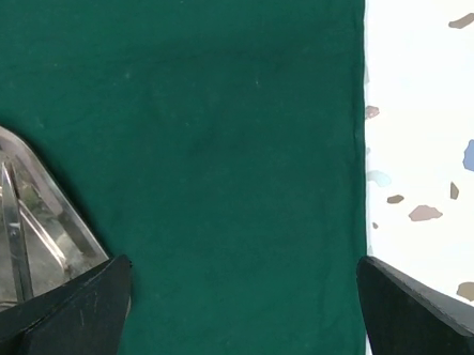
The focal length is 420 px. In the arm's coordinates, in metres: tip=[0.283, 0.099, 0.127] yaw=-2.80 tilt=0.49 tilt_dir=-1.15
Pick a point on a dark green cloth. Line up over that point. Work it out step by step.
Dark green cloth: at (182, 87)
Where the gripper would land: (253, 171)
Gap right in the image ~ -0.040 m
Gap up in the image ~ 0.050 m
Image right, in the arm's axes = (cos(yaw), sin(yaw)) = (cos(-2.80), sin(-2.80)) = (-0.942, -0.335)
Image up, in the arm's axes = (-sin(yaw), cos(yaw)) = (0.335, -0.942)
Move = gap right * image right + gap up * image up = -0.040 * (-0.942, -0.335) + 0.050 * (0.335, -0.942) = (0.054, -0.034) m
Target = tip + move = (0.283, 0.099) + (0.054, -0.034) = (0.337, 0.065) m
Length of the move = sqrt(0.054**2 + (-0.034)**2) = 0.064 m
Lined up already (within 0.02 m)? 0.064 >= 0.02, so no
